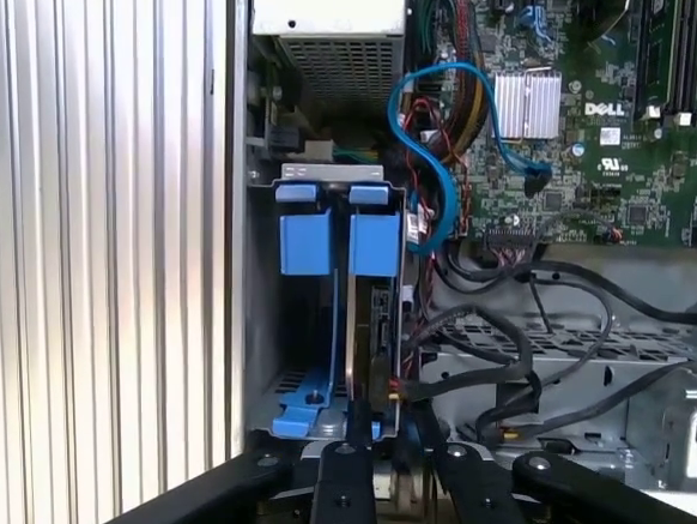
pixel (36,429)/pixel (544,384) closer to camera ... Pixel (544,384).
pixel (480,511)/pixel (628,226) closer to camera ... Pixel (480,511).
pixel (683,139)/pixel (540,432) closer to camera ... Pixel (540,432).
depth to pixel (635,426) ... 24.9 centimeters.
